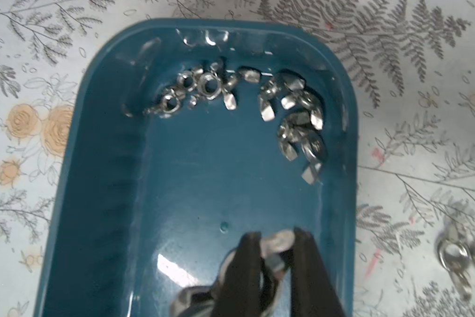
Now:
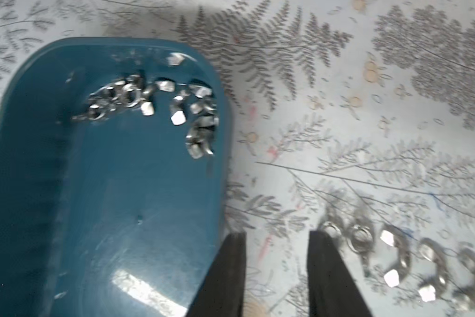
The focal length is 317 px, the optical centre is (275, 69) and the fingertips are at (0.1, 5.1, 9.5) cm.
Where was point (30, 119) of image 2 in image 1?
[104, 111]
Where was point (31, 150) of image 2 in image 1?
[105, 146]
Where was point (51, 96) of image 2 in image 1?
[125, 85]
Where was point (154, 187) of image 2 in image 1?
[242, 191]
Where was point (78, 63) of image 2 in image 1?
[159, 48]
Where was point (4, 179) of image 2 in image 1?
[81, 181]
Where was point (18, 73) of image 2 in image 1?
[96, 57]
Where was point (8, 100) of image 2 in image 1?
[86, 88]
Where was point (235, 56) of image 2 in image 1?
[328, 43]
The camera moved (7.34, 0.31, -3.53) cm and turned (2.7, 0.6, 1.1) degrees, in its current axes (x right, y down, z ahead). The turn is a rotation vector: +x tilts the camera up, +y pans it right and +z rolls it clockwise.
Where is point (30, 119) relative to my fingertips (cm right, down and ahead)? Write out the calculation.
In image 1: (104, 111)
Lens distortion: small
Without the rotation = (104, 111) rotated by (-2.7, -0.6, -1.1) degrees = (99, 130)
Disparity in x = 99 - 30 = 69 px
Pixels from centre = 99 - 275 = -176 px
Depth = (focal length * move right - pixels from centre * move ahead) / disparity = (317 * 7.34 - (-176) * (-3.53)) / 69 = (2326.78 - 621.28) / 69 = 1705.5 / 69 = 24.7 cm
Right of the camera ~ -19.2 cm
Down from the camera ~ 3.7 cm
Offset = (right, down, depth) - fingertips = (-19.2, 3.7, 24.7) - (0.1, 5.1, 9.5) = (-19.3, -1.4, 15.2) cm
Would the fingertips close on that exact spot? no
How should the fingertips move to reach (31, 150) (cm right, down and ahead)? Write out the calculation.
In image 1: (105, 146)
Lens distortion: small
Without the rotation = (105, 146) rotated by (-2.7, -0.6, -1.1) degrees = (100, 166)
Disparity in x = 100 - 31 = 69 px
Pixels from centre = 100 - 275 = -175 px
Depth = (focal length * move right - pixels from centre * move ahead) / disparity = (317 * 7.34 - (-175) * (-3.53)) / 69 = (2326.78 - 617.75) / 69 = 1709.03 / 69 = 24.8 cm
Right of the camera ~ -19.2 cm
Down from the camera ~ 5.9 cm
Offset = (right, down, depth) - fingertips = (-19.2, 5.9, 24.8) - (0.1, 5.1, 9.5) = (-19.3, 0.8, 15.3) cm
Would the fingertips close on that exact spot? no
